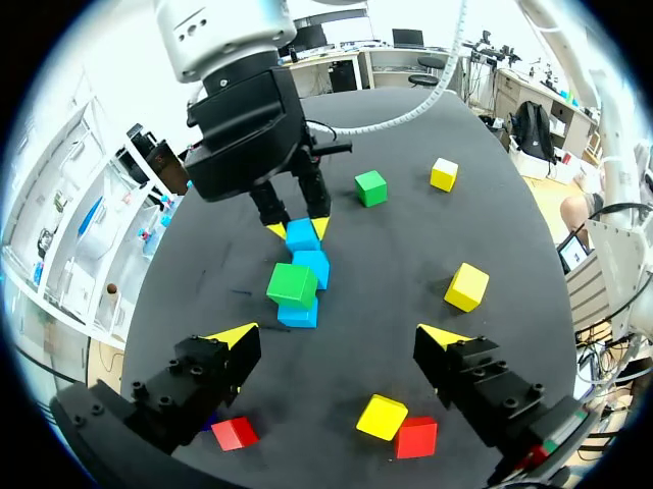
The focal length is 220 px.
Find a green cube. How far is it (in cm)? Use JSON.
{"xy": [370, 183], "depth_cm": 24.5}
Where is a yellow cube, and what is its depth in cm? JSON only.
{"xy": [467, 285], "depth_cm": 16.1}
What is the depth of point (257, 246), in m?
0.269
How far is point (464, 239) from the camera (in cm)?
21.7
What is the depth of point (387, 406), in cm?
12.5
